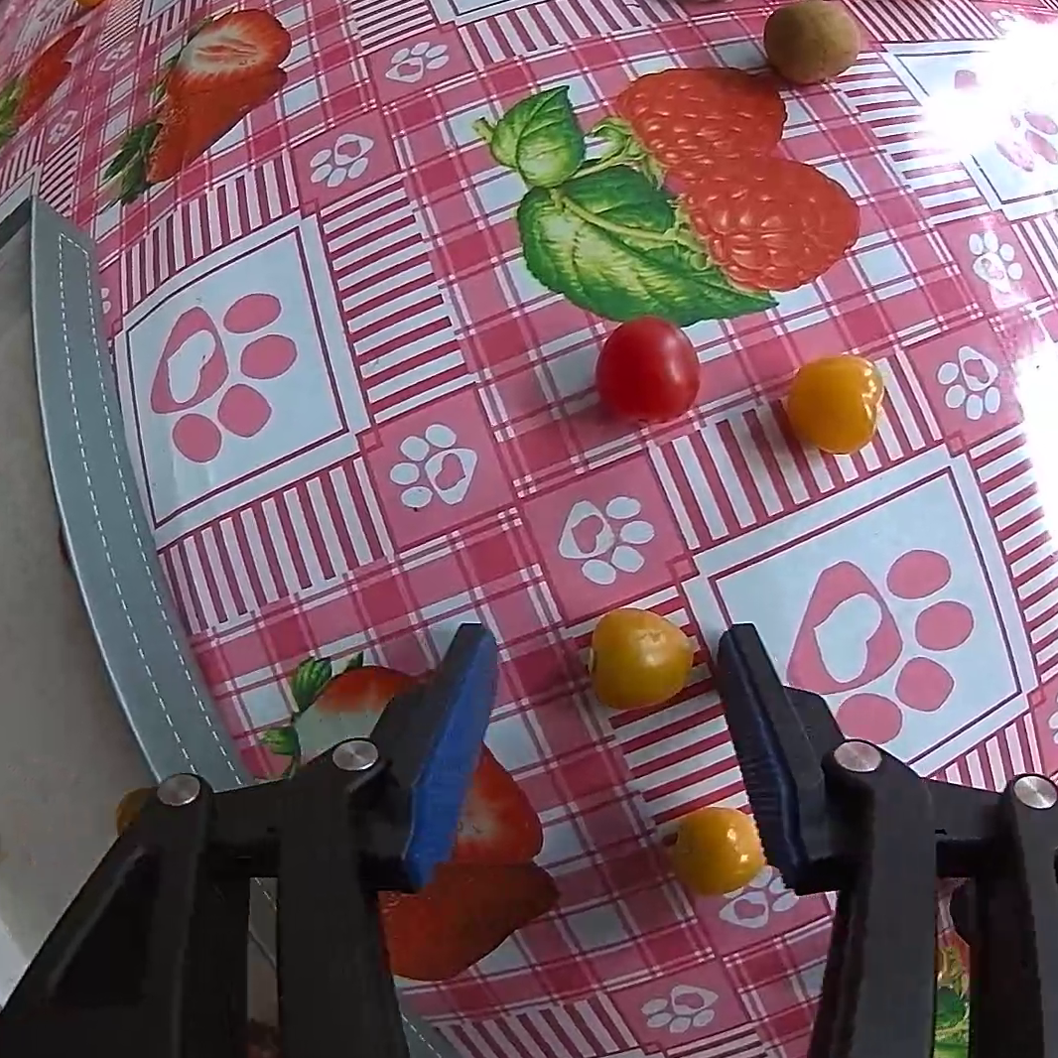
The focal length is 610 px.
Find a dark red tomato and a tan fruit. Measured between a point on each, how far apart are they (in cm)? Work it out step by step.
Dark red tomato: pixel (647, 370), depth ≈ 11.8 cm
Tan fruit: pixel (812, 38), depth ≈ 12.7 cm
Gap across the image ≈ 10.9 cm
Depth gap = 12.7 − 11.8 = 0.9 cm
Straight-line distance = √(gap across the image² + depth gap²) = √(10.9² + 0.9²) = 10.9 cm
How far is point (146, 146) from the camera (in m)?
0.147
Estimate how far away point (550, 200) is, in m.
0.140
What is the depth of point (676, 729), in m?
0.125
